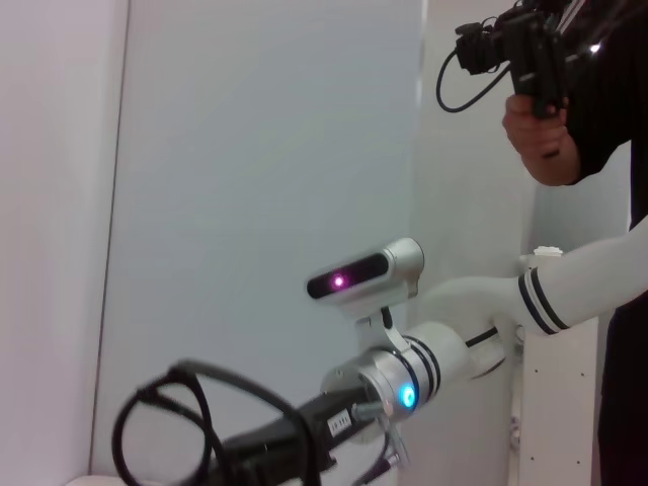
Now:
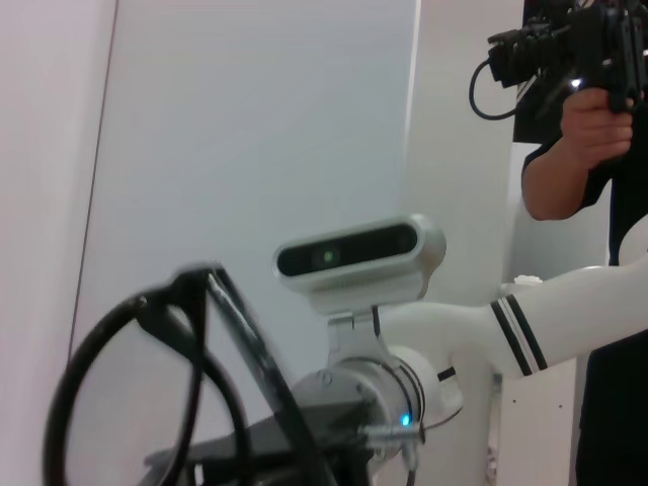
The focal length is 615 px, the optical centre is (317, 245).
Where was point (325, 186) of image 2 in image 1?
[340, 164]
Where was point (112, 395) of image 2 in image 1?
[144, 369]
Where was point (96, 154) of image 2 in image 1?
[118, 140]
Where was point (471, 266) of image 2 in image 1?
[490, 238]
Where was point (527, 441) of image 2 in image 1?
[549, 409]
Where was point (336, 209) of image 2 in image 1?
[351, 185]
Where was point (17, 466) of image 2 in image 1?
[57, 437]
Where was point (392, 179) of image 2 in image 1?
[405, 155]
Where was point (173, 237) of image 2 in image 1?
[195, 218]
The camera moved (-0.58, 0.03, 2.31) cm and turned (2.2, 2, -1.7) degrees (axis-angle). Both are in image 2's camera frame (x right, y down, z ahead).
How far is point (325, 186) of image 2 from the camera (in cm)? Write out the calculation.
In image 1: (340, 164)
Lens distortion: small
Corrected for the turn = (340, 164) rotated by (-2.2, -2, 1.7) degrees = (321, 188)
Disparity in x = 321 - 325 = -4 px, too small to triangulate
Depth by eye ≈ 74.4 cm
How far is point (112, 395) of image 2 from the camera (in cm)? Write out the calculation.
In image 1: (144, 369)
Lens distortion: small
Corrected for the turn = (144, 369) rotated by (-2.2, -2, 1.7) degrees = (115, 390)
Disparity in y = 390 - 395 = -5 px, too small to triangulate
Depth by eye ≈ 76.0 cm
